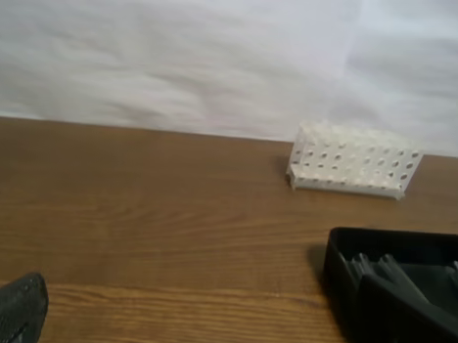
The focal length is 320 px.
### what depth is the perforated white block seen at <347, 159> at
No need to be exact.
47 centimetres

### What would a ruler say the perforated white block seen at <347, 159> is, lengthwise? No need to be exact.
19 centimetres

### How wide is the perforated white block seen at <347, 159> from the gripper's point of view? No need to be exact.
10 centimetres

